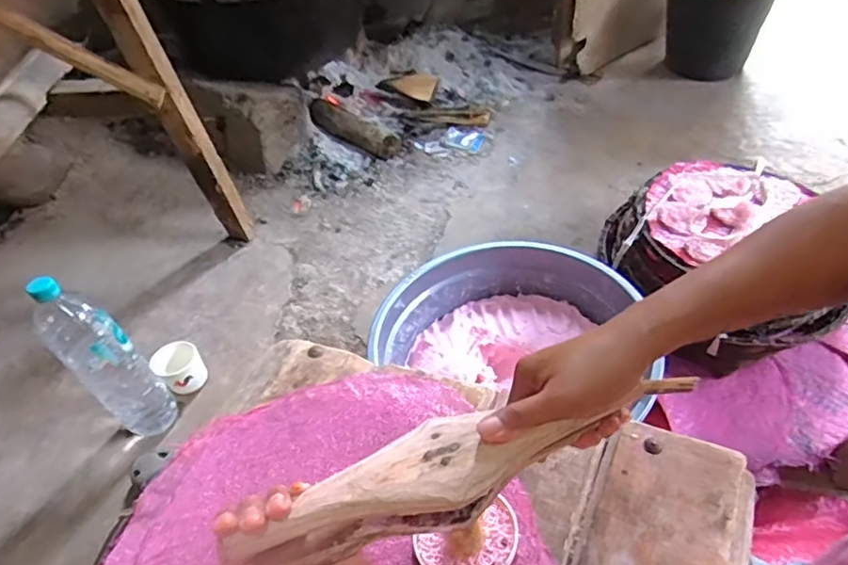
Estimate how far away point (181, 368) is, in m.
0.96
